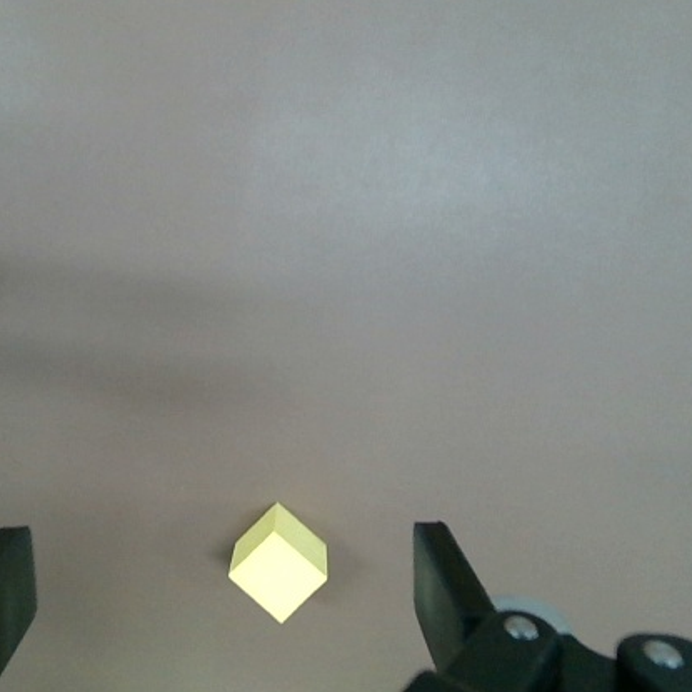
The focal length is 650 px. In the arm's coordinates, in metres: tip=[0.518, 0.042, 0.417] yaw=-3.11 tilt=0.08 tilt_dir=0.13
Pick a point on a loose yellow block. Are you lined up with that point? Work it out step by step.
Loose yellow block: pixel (277, 562)
Going straight down, the gripper lands at: (286, 307)
Offset right in the image ≈ -0.008 m
Offset up in the image ≈ -0.215 m
Image right, in the arm's axes = (cos(yaw), sin(yaw)) = (cos(-3.11), sin(-3.11)) = (-1.000, -0.032)
Image up, in the arm's axes = (-sin(yaw), cos(yaw)) = (0.032, -1.000)
Move = offset right × image right + offset up × image up = -0.008 × (-1.000, -0.032) + (-0.215) × (0.032, -1.000) = (0.001, 0.215) m
Goal = tip + move = (0.518, 0.042) + (0.001, 0.215) = (0.519, 0.257) m
Length of the move = √(0.001² + 0.215²) = 0.215 m
Lined up (within 0.02 m)? 0.215 ≥ 0.02, so no
